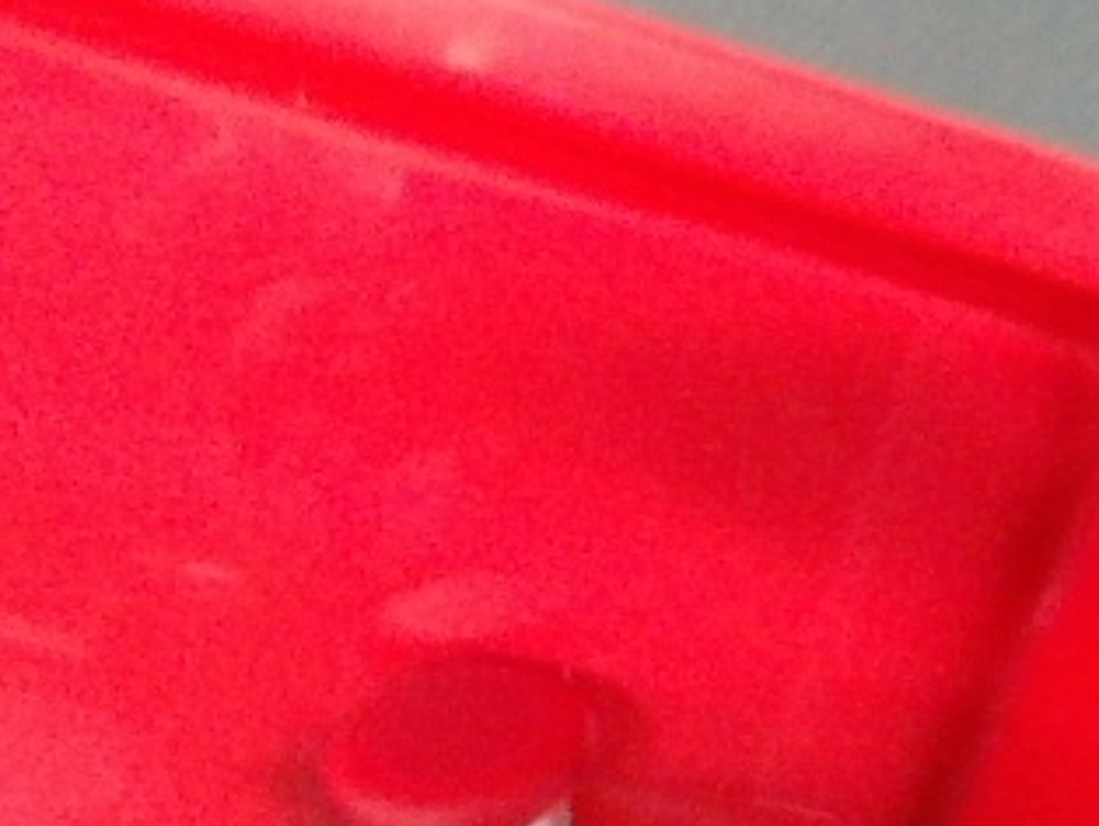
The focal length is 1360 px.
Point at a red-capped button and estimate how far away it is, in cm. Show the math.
Position in the image: (467, 747)
Edge pixels: (330, 754), (586, 754)
Apparent size = 586 − 330 = 256 px
Physical size ≈ 3.8 cm
Depth = focal length × physical size ÷ apparent size = 1360 × 3.8 ÷ 256 = 20.2 cm
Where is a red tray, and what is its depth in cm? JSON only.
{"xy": [117, 302], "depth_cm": 18.5}
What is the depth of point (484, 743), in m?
0.196
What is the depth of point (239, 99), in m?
0.177
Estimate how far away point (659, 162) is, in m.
0.172
